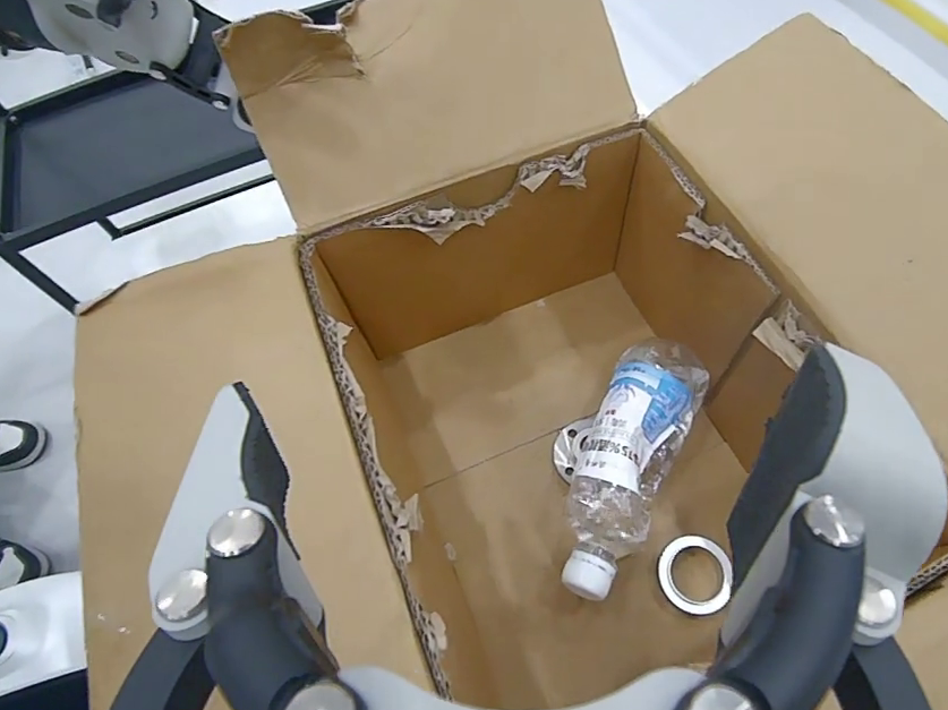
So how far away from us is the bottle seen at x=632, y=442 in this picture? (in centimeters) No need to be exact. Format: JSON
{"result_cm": 35}
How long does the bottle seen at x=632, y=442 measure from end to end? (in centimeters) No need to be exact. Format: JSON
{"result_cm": 18}
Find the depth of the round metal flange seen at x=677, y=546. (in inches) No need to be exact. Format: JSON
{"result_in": 15}
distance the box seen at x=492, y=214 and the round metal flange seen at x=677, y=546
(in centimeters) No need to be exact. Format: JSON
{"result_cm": 26}
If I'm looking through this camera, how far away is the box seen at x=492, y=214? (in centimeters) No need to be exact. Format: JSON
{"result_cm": 37}
